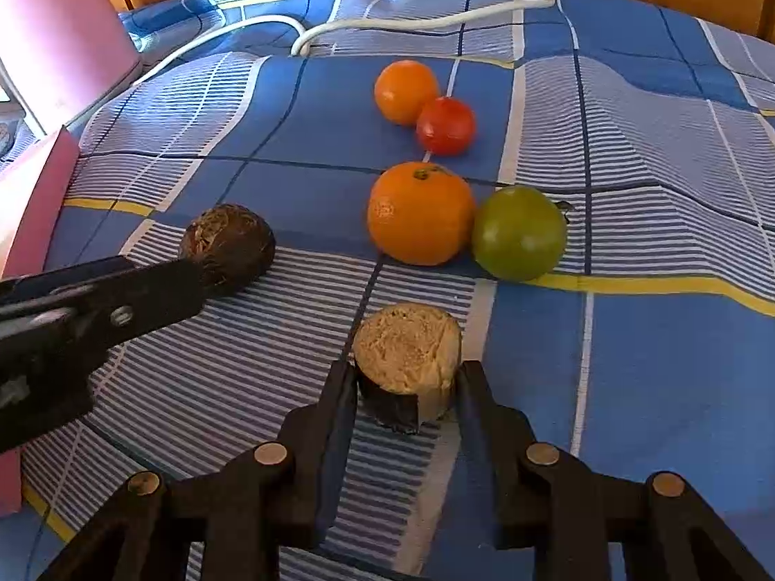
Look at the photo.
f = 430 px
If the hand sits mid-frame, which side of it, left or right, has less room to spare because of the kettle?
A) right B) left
B)
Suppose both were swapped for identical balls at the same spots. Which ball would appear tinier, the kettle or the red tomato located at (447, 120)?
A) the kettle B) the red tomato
A)
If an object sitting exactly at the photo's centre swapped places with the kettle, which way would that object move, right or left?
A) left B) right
A)
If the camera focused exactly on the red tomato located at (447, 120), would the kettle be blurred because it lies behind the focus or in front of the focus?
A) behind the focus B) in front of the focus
A)
